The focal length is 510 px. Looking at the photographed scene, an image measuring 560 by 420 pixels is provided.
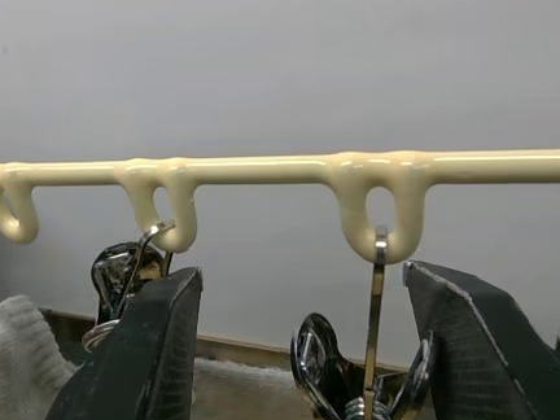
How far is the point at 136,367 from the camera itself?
0.067 meters

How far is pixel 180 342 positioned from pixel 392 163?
5.4 cm

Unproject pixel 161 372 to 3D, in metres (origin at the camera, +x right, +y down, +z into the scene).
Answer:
(-0.016, 0.022, 0.069)

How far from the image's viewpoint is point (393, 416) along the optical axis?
9.3cm

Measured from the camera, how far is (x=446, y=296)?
0.288ft

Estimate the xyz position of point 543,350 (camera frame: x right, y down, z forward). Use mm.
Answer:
(36, 19, 69)

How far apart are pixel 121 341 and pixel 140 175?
0.055m

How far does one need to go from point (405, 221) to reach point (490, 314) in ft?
0.119

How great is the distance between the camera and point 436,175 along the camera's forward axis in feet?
0.340

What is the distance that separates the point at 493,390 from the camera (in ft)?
0.228

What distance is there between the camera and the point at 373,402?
96 mm

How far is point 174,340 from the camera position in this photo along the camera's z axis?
3.06 inches

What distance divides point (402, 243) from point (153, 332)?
0.207 feet

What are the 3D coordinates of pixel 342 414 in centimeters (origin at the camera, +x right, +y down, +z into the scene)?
(1.2, 4.0, 9.9)

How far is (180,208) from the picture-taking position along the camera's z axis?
5.06 inches

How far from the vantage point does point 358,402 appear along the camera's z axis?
9.7cm

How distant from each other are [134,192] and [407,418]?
0.261 feet
